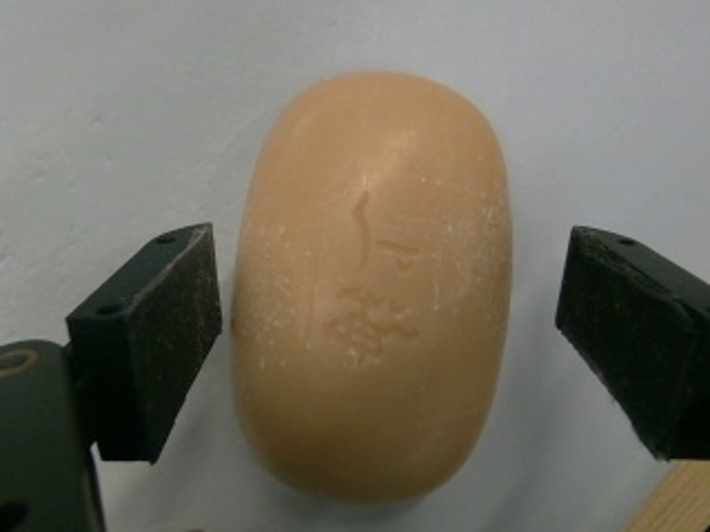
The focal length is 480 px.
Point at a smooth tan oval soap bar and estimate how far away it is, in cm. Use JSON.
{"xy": [371, 304], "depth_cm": 8.0}
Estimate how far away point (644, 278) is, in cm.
7.8
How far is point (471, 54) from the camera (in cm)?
12.5
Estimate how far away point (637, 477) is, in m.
0.120
